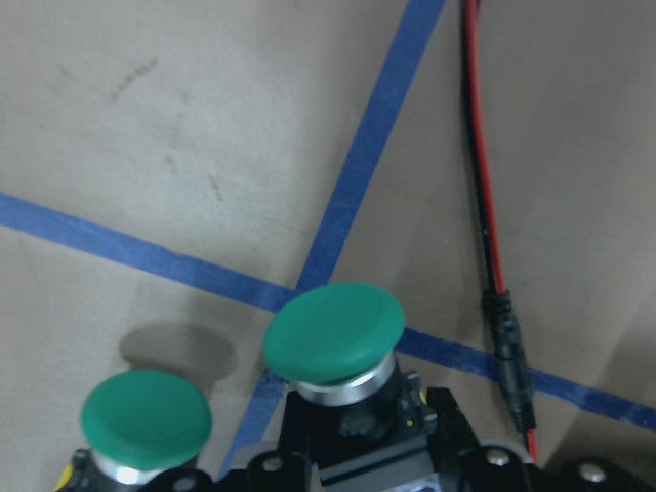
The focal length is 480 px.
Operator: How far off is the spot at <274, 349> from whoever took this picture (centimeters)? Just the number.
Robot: 13.8
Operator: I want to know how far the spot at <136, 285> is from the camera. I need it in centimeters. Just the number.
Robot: 15.4
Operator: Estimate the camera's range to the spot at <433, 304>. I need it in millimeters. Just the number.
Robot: 169
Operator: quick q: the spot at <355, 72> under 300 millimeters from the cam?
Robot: yes
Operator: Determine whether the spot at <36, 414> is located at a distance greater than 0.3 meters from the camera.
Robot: no
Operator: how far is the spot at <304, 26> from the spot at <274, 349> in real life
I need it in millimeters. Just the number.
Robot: 93
